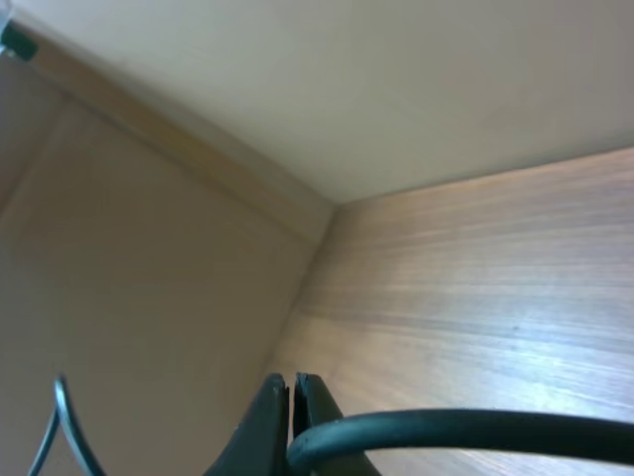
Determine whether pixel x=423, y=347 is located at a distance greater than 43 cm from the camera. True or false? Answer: True.
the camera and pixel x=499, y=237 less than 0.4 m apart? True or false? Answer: False.
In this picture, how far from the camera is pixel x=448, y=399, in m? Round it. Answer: 0.52
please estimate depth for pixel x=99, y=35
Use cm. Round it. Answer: 73
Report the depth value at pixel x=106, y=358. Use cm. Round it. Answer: 82
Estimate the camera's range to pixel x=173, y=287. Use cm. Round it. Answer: 88
